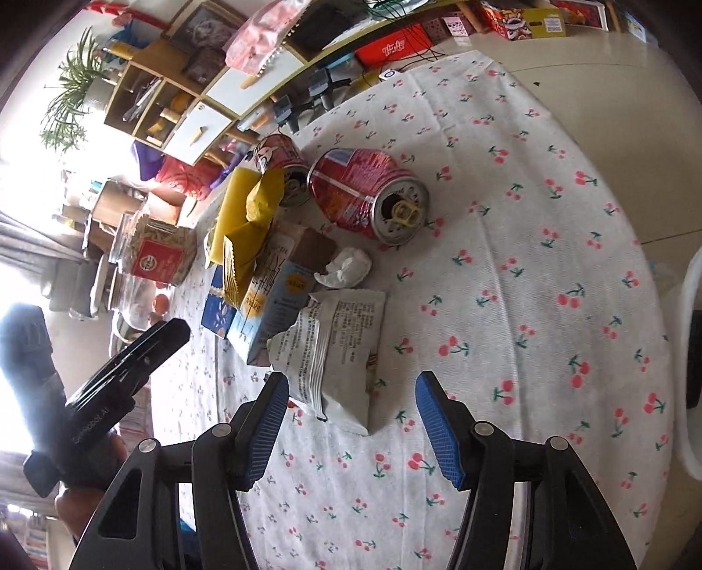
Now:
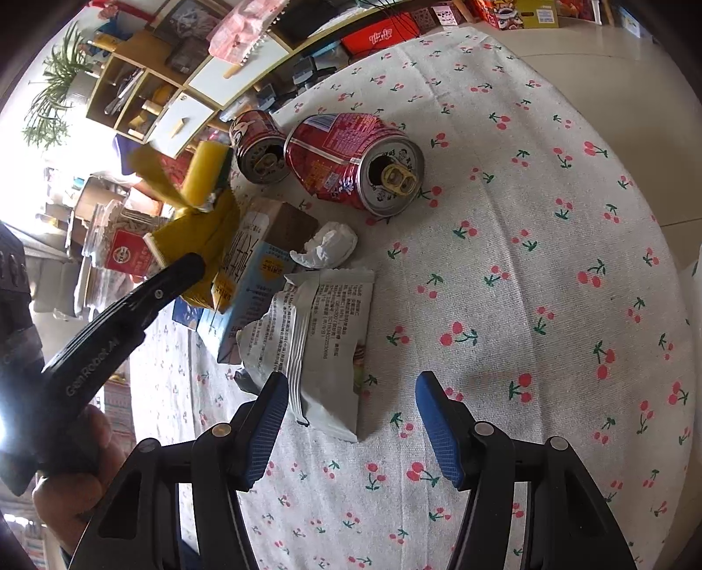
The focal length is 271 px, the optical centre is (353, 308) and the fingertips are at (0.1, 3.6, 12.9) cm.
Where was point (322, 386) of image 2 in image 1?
[340, 387]
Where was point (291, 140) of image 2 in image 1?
[313, 172]
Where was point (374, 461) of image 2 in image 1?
[381, 451]
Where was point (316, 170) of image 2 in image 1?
[336, 201]
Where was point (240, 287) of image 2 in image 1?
[268, 300]
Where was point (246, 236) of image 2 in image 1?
[273, 256]
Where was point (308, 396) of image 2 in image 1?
[328, 395]
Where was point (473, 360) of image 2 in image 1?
[465, 368]
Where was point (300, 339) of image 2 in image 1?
[322, 348]
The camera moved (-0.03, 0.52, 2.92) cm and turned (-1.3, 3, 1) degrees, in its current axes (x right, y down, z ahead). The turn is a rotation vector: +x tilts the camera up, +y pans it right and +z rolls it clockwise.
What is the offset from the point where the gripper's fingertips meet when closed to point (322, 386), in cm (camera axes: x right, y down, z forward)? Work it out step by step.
Match in image 1: (340, 387)
Lens distortion: small
Corrected for the turn = (340, 387) rotated by (1.3, -3, -1) degrees = (327, 381)
Shift in x = 327 - 322 = 5 px, too small to triangulate
Depth ≈ 13.4 cm
Right of the camera ≈ -1.6 cm
Down from the camera ≈ 4.0 cm
Offset = (right, down, depth) - fingertips = (-1.6, 4.0, 13.4) - (0.1, 3.6, 12.9) = (-1.7, 0.4, 0.5) cm
If I closed now, would that point be between the fingertips? yes
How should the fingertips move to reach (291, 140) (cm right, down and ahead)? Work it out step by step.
Match in image 1: (313, 172)
Lens distortion: too large to triangulate
Depth ≈ 15.0 cm
Right of the camera ≈ -4.1 cm
Down from the camera ≈ -11.1 cm
Offset = (right, down, depth) - fingertips = (-4.1, -11.1, 15.0) - (0.1, 3.6, 12.9) = (-4.2, -14.7, 2.1) cm
If I closed now, would that point be between the fingertips? no
